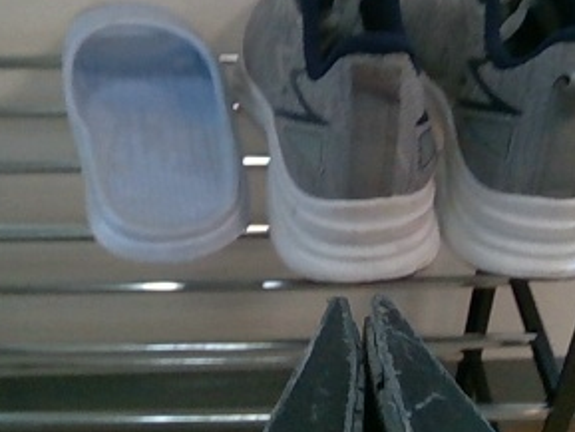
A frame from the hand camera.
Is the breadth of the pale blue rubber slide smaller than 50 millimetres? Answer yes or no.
No
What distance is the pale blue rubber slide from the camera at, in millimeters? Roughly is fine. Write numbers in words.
Four hundred fifty-six millimetres
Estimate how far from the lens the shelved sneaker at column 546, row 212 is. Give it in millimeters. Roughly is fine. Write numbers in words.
Three hundred twenty-eight millimetres
